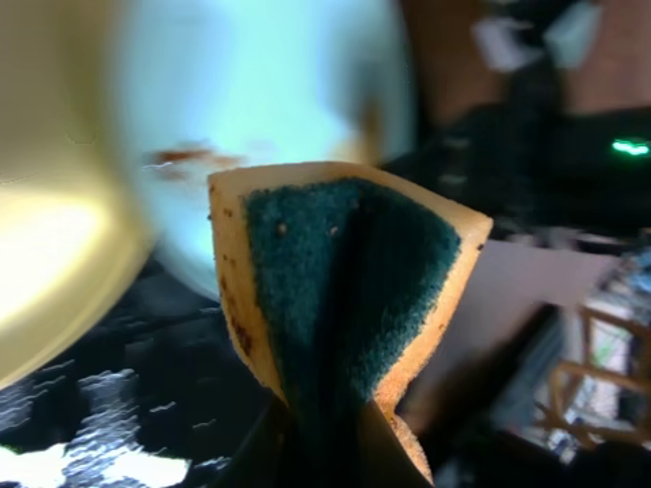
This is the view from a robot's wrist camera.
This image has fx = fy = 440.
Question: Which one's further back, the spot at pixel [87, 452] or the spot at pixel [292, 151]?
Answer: spot at pixel [292, 151]

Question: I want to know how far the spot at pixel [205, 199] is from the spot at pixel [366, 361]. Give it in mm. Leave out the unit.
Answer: 157

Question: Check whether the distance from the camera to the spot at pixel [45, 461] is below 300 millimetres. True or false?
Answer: true

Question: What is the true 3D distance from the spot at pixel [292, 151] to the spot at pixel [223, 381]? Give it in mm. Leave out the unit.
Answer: 131

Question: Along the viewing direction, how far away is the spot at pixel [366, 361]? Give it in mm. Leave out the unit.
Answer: 79

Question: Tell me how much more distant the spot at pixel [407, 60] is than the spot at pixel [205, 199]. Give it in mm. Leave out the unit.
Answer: 88

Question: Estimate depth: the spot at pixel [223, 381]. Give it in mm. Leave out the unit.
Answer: 232

